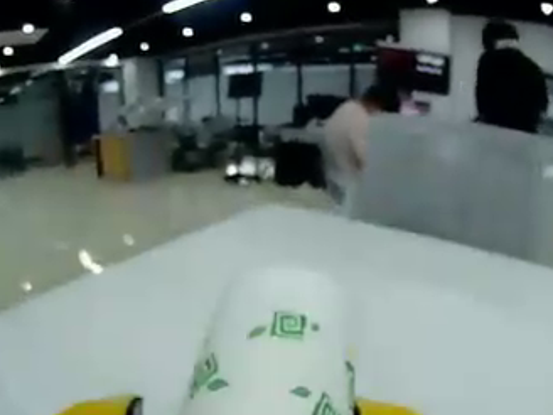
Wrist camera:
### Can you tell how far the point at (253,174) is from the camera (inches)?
About 196.0 in.

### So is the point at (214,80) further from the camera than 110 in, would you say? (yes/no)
Yes.

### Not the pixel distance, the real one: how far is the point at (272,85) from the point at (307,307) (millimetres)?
About 5615 mm.

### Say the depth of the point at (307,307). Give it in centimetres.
About 10.6 cm.

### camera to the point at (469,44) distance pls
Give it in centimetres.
About 395.0 cm.

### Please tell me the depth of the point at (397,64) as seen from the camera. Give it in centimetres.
About 245.0 cm.

